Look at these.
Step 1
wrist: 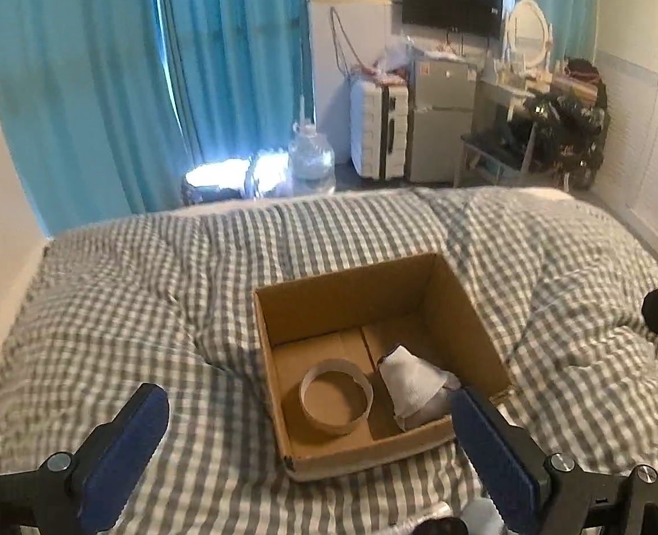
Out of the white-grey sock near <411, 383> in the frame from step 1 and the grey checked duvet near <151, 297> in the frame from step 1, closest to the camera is the white-grey sock.
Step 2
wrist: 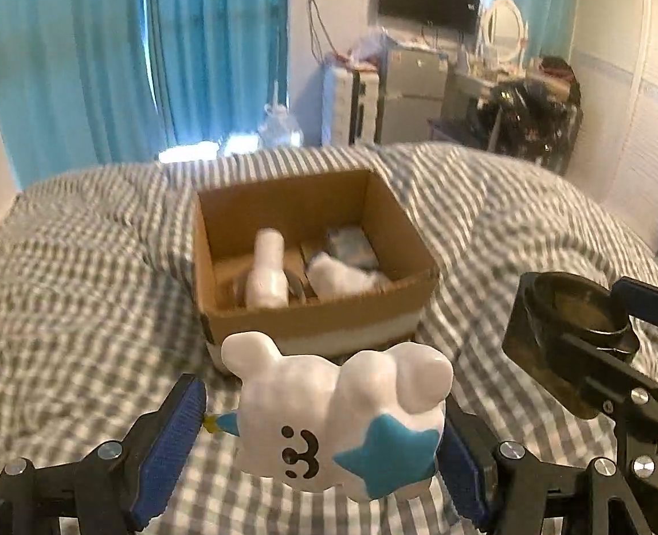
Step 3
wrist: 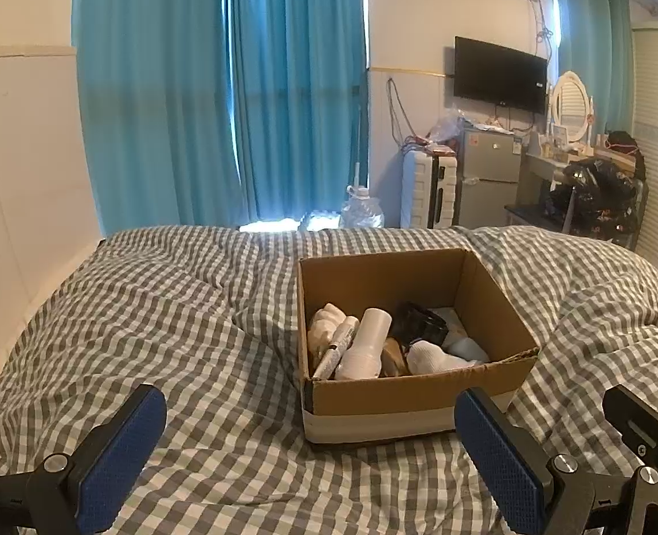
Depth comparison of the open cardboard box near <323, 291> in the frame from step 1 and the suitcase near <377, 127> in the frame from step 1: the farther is the suitcase.
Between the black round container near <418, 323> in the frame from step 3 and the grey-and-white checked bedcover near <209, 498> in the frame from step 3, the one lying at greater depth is the black round container.
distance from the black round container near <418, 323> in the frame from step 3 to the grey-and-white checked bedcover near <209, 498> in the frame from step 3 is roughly 0.3 m
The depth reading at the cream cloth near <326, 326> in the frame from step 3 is 0.4 m.
